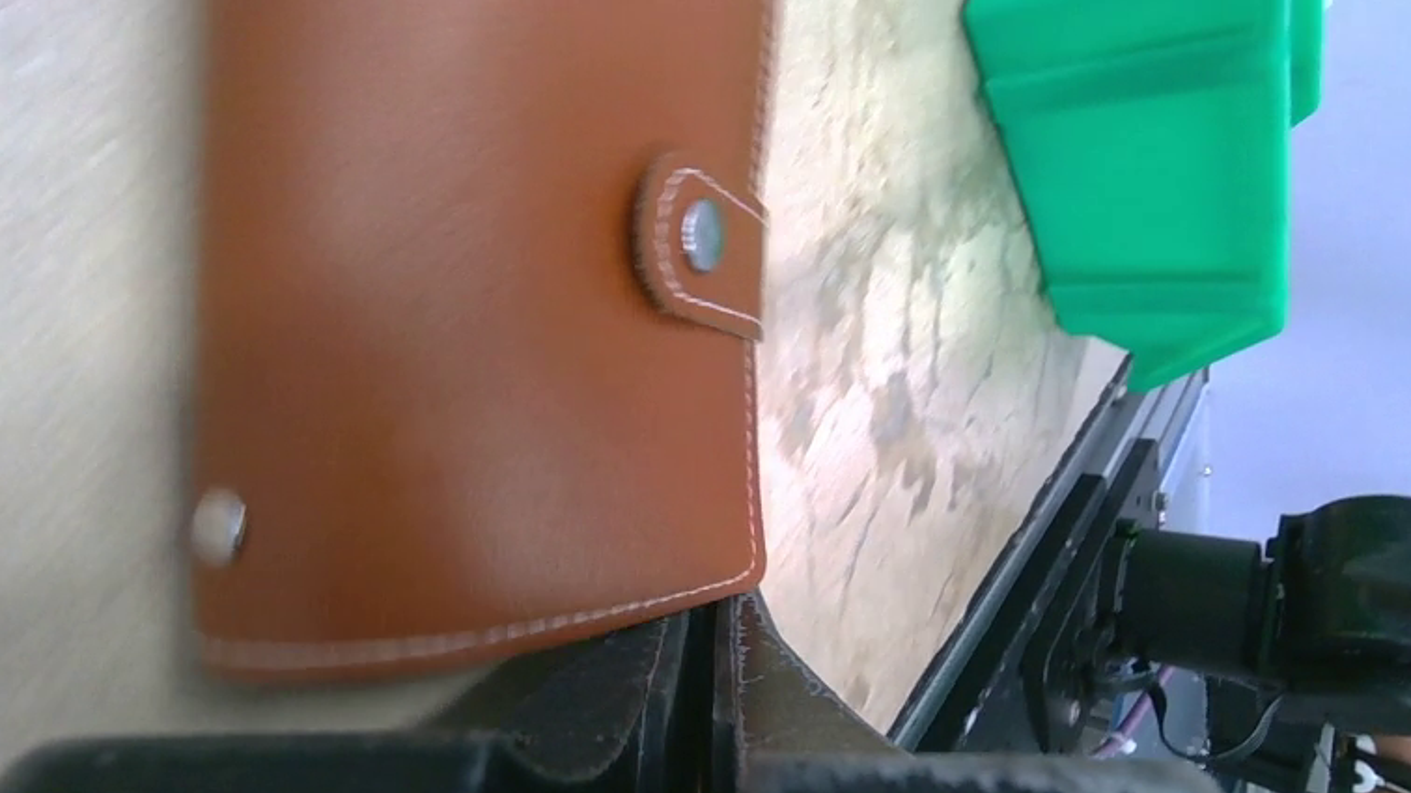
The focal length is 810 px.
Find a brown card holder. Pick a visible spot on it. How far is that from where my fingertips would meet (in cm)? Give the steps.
Where the fingertips would meet: at (709, 581), depth: about 14.8 cm
Brown card holder: at (484, 221), depth: about 9.0 cm
Forward = object depth - fingertip depth = 9.0 - 14.8 = -5.8 cm
Right of the fingertips: about -2.2 cm
Down from the fingertips: about -5.0 cm
Total distance = sqrt(forward^2 + right^2 + down^2) = sqrt((-5.8)^2 + (-2.2)^2 + (-5.0)^2) = 8.0 cm
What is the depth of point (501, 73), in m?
0.089
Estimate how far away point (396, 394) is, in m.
0.087
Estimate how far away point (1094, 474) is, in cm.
39.5
